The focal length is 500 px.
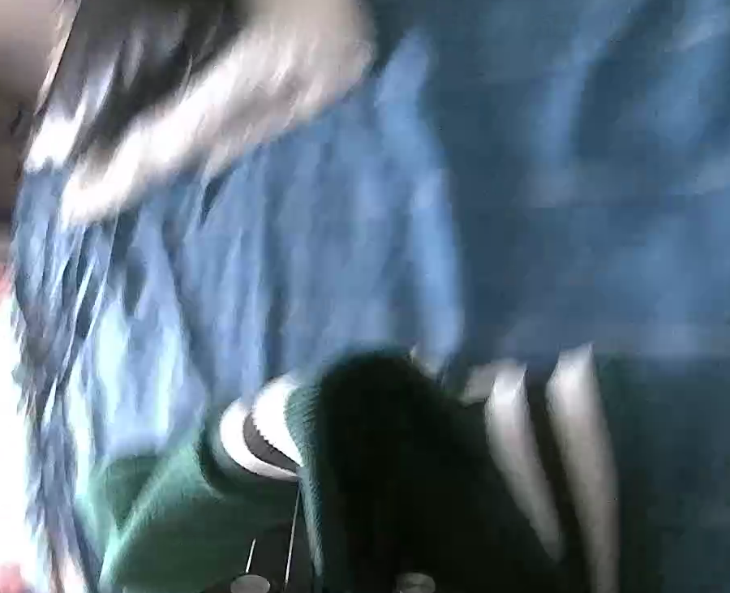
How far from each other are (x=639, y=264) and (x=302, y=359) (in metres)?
0.168

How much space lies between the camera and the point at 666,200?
0.151 m

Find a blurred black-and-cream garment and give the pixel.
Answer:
(205, 17)

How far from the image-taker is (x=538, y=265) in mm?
182

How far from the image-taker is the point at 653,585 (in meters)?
0.135

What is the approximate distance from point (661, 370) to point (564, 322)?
41 millimetres

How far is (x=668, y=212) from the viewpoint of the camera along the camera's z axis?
0.150 m

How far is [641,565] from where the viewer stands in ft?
0.455

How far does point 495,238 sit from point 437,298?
3.6 centimetres

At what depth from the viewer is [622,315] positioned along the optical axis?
160 mm

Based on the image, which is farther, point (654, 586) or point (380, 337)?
point (380, 337)

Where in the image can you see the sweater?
[401,454]

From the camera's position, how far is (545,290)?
0.180m

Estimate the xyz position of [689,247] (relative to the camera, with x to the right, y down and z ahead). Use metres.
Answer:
(0.112, -0.020, 0.145)

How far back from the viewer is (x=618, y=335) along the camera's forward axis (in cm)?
16.1

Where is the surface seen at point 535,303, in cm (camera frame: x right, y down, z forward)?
(6.5, 0.2, 18.2)

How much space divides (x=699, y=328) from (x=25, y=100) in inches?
87.03

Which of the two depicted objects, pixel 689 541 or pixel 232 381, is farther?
pixel 232 381

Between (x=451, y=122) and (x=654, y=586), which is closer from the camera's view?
(x=654, y=586)
